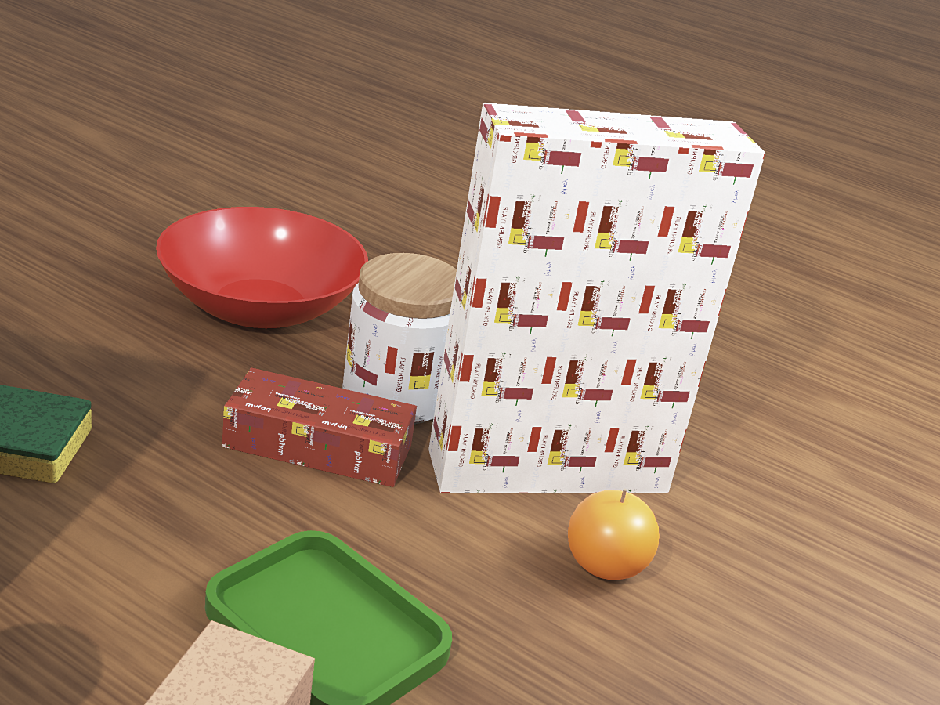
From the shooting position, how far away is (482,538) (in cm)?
85.3

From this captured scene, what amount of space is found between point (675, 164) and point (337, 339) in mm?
382

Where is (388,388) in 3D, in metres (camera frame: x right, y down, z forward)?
(-0.062, 0.028, 0.935)

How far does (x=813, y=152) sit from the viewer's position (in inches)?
65.25

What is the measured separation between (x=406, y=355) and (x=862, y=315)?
1.821 feet

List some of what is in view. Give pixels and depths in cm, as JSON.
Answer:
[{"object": "tray", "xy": [333, 618], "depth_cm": 76.0}, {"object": "box", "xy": [586, 298], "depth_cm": 82.4}]

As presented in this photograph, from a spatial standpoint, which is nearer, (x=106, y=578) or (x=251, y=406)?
(x=106, y=578)

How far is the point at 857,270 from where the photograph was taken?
1.340m

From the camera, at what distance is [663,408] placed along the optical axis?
34.90 inches

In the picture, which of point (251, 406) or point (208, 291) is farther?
point (208, 291)

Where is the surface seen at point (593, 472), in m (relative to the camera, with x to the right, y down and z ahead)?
(0.091, 0.089, 0.906)

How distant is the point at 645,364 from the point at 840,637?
0.737ft

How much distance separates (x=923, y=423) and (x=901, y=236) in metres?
0.432

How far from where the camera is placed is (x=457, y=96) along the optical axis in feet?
5.385

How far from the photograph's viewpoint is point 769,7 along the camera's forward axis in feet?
7.694

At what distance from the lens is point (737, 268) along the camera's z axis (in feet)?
4.266

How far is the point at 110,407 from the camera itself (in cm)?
92.2

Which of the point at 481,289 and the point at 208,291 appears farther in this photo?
the point at 208,291
